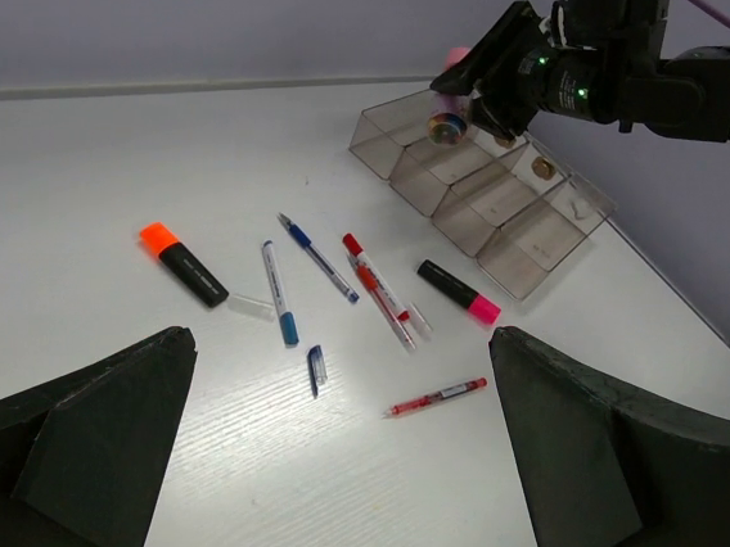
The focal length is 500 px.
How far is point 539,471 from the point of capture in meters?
0.113

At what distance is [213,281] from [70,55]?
1.157 ft

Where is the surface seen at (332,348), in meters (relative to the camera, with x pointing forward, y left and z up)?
(0.481, 0.031, -0.072)

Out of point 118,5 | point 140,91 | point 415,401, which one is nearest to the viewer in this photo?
point 415,401

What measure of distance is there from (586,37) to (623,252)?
1.504ft

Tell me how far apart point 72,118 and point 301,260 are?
0.997 ft

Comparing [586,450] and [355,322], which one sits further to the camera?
[355,322]

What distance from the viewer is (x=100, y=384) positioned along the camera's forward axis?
0.097m

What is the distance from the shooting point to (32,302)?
41.1cm

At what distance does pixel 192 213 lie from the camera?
1.729 ft

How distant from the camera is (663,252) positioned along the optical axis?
794 mm

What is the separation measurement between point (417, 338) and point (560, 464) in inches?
16.67

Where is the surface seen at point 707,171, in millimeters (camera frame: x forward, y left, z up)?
(721, -492, 147)

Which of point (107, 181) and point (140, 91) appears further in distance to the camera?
point (140, 91)

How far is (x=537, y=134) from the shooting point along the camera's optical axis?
923mm

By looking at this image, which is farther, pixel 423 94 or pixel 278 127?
pixel 423 94

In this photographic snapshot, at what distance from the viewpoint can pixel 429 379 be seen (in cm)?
49.7

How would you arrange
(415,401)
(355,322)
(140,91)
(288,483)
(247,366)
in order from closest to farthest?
(288,483) < (247,366) < (415,401) < (355,322) < (140,91)

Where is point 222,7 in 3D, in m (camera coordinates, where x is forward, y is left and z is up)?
(0.636, 0.180, 0.338)

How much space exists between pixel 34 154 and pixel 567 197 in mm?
680

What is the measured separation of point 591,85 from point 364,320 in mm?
292

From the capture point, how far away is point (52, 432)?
82 mm

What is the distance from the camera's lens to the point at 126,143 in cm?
55.9
